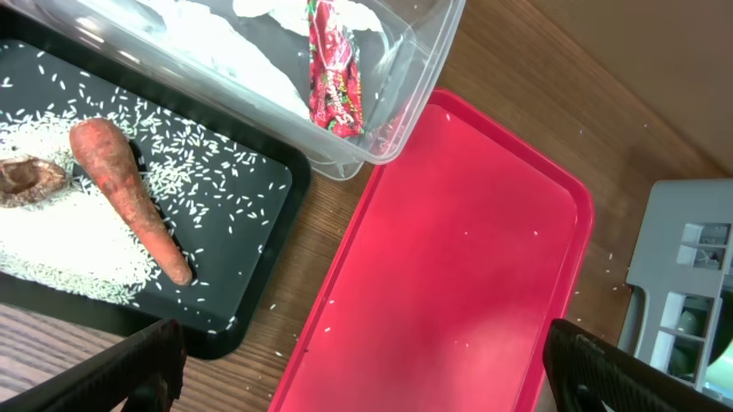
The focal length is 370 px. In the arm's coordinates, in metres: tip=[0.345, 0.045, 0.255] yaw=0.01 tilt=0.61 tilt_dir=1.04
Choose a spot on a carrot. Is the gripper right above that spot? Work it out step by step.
Carrot: pixel (100, 147)
Going straight down, the gripper lands at: (268, 259)
Error right in the picture ≈ -0.125 m
Error up in the picture ≈ 0.086 m
Picture right, in the arm's axes = (cos(yaw), sin(yaw)) = (cos(0.01), sin(0.01)) = (1.000, 0.010)
Picture up, in the arm's axes = (-sin(yaw), cos(yaw)) = (-0.010, 1.000)
Move = error right × picture right + error up × picture up = -0.125 × (1.000, 0.010) + 0.086 × (-0.010, 1.000) = (-0.126, 0.085) m
Goal = tip + move = (0.345, 0.045) + (-0.126, 0.085) = (0.219, 0.130) m
Length of the move = √((-0.126)² + 0.085²) = 0.152 m
Lined up (within 0.02 m)? 0.152 ≥ 0.02, so no
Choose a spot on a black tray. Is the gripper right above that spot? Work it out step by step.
Black tray: pixel (241, 267)
Going straight down, the gripper lands at: (268, 259)
Error right in the picture ≈ -0.023 m
Error up in the picture ≈ -0.008 m
Picture right, in the arm's axes = (cos(yaw), sin(yaw)) = (cos(0.01), sin(0.01)) = (1.000, 0.010)
Picture up, in the arm's axes = (-sin(yaw), cos(yaw)) = (-0.010, 1.000)
Move = error right × picture right + error up × picture up = -0.023 × (1.000, 0.010) + (-0.008) × (-0.010, 1.000) = (-0.023, -0.008) m
Goal = tip + move = (0.345, 0.045) + (-0.023, -0.008) = (0.322, 0.037) m
Length of the move = √((-0.023)² + (-0.008)²) = 0.024 m
Lined up (within 0.02 m)? 0.024 ≥ 0.02, so no
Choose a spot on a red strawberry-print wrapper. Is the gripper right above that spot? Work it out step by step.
Red strawberry-print wrapper: pixel (335, 102)
Going straight down, the gripper lands at: (268, 259)
Error right in the picture ≈ 0.057 m
Error up in the picture ≈ 0.149 m
Picture right, in the arm's axes = (cos(yaw), sin(yaw)) = (cos(0.01), sin(0.01)) = (1.000, 0.010)
Picture up, in the arm's axes = (-sin(yaw), cos(yaw)) = (-0.010, 1.000)
Move = error right × picture right + error up × picture up = 0.057 × (1.000, 0.010) + 0.149 × (-0.010, 1.000) = (0.056, 0.150) m
Goal = tip + move = (0.345, 0.045) + (0.056, 0.150) = (0.401, 0.195) m
Length of the move = √(0.056² + 0.150²) = 0.160 m
Lined up (within 0.02 m)? 0.160 ≥ 0.02, so no
